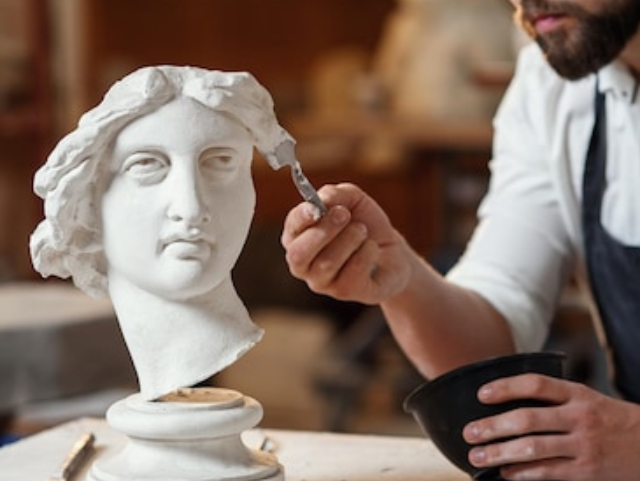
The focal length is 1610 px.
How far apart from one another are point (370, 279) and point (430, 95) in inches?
125

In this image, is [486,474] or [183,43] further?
[183,43]

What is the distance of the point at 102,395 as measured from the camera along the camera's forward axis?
10.6 ft

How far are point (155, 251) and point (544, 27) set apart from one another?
0.77m

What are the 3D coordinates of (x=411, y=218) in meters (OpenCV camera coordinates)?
(0.33, -0.08, 5.83)

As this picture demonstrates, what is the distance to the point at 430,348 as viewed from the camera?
2.24 metres

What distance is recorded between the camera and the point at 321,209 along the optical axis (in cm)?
190

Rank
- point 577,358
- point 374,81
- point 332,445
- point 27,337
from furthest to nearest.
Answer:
point 374,81, point 577,358, point 27,337, point 332,445

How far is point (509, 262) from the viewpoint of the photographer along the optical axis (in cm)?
240

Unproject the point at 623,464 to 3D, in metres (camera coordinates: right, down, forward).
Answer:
(0.35, 0.26, 1.84)

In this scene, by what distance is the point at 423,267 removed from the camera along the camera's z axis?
7.29 ft

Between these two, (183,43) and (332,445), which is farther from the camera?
(183,43)

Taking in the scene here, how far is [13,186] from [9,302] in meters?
1.50

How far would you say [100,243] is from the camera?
1.76 metres

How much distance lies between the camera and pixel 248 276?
5.90 meters

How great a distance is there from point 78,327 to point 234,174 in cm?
157

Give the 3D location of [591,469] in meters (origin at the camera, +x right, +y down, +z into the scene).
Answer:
(0.31, 0.26, 1.82)

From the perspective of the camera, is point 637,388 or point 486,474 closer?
point 486,474

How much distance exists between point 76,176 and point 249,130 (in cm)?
19

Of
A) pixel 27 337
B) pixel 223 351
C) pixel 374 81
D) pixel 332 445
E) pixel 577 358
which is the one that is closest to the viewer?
pixel 223 351

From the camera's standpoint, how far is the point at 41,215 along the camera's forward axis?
492 cm

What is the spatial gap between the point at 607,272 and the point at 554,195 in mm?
150

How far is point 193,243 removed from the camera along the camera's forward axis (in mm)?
1703
